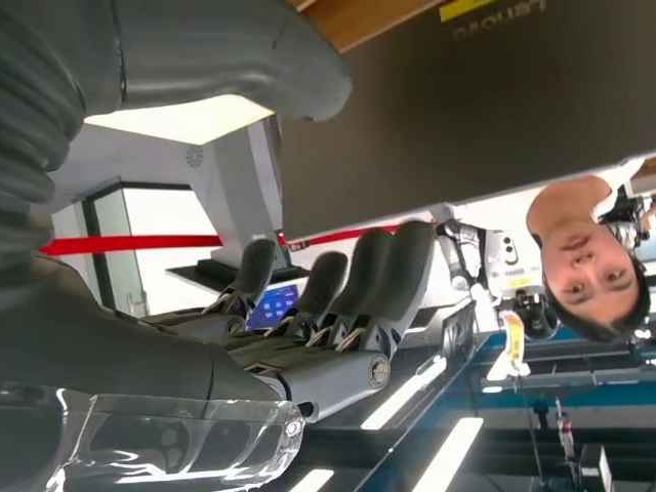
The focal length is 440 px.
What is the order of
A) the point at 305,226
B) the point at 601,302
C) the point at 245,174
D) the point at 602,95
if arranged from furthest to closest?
the point at 245,174
the point at 601,302
the point at 305,226
the point at 602,95

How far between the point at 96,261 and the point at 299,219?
12.871 feet

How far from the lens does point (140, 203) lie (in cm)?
369.6

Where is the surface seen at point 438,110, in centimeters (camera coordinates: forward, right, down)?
(29.9, 7.6, -9.3)

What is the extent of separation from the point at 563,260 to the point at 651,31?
0.64 metres

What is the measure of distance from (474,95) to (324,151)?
11.6 cm

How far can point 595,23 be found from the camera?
10.07 inches

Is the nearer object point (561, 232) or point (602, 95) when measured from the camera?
point (602, 95)

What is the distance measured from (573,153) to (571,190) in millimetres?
658

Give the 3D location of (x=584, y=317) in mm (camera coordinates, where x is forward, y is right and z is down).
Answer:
(792, 477, 132)

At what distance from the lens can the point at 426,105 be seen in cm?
30.5

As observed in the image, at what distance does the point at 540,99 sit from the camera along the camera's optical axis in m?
0.26

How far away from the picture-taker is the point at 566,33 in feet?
0.86

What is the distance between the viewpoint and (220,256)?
162.2 cm

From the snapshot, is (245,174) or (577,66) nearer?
(577,66)

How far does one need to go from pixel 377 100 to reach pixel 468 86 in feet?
0.22

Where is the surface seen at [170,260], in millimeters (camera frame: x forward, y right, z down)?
(3603, -1258, 120)

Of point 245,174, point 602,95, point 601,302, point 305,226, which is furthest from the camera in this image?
point 245,174

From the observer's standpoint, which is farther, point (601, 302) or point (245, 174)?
point (245, 174)

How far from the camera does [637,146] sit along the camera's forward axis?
230 millimetres

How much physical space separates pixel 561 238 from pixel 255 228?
1074mm

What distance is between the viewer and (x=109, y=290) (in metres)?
3.68

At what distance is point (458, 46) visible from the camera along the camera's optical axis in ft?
0.99
